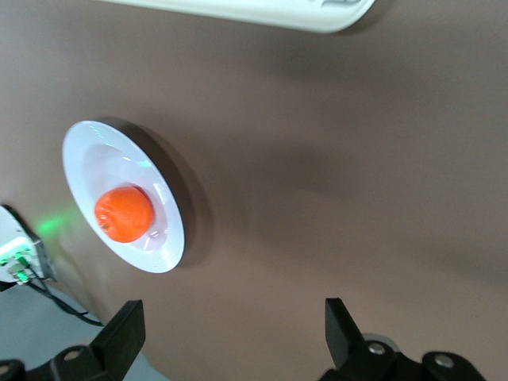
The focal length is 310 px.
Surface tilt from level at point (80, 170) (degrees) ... 24 degrees
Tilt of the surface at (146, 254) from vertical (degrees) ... 69 degrees
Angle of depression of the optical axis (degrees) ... 48 degrees
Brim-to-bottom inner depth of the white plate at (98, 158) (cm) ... 2.9 cm
